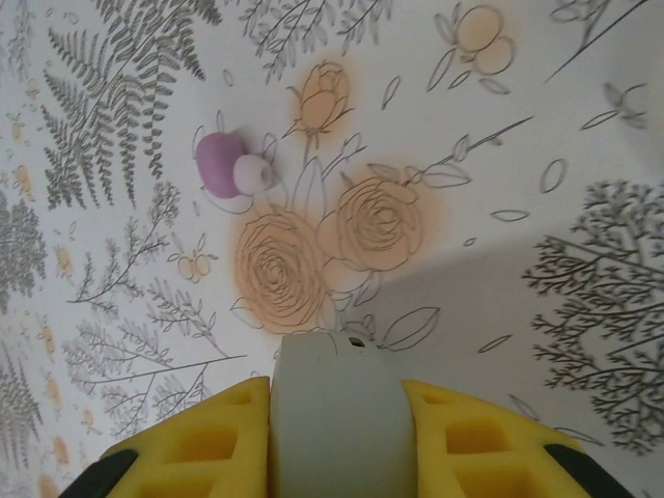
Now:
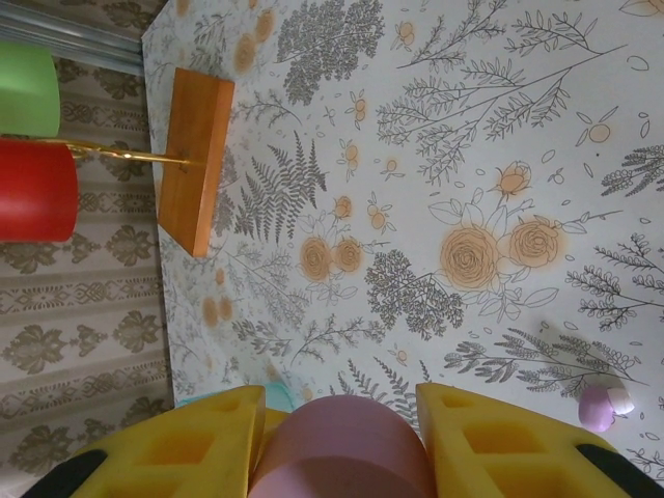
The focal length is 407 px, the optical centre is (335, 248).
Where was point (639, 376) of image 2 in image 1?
out of view
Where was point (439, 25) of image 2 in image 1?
[89, 263]
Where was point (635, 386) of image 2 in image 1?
out of view
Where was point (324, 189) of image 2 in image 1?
[40, 422]
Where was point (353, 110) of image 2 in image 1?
[43, 337]
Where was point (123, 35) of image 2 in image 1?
out of view
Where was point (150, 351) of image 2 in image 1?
out of view
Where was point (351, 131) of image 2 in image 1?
[47, 361]
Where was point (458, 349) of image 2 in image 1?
out of view
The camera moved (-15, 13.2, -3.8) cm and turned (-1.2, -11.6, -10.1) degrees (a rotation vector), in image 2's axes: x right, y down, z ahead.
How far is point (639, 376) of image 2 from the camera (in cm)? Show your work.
In image 1: out of view, so can't triangulate
Estimated depth ≈ 19.7 cm
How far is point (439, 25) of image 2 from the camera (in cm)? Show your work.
In image 1: (89, 263)
Lens distortion: small
With the camera's turn undone = (89, 263) rotated by (1.2, 11.6, 10.1) degrees = (192, 221)
Parallax in x = 192 − 439 = -247 px
Pixels from centre = 192 − 335 = -143 px
Depth = (focal length × move right − pixels from centre × move ahead) ÷ parallax = (407 × (-15) − (-143) × (-3.8)) ÷ (-247) = (-6105 − 543.4) ÷ (-247) = -6648.4 ÷ (-247) = 26.9 cm
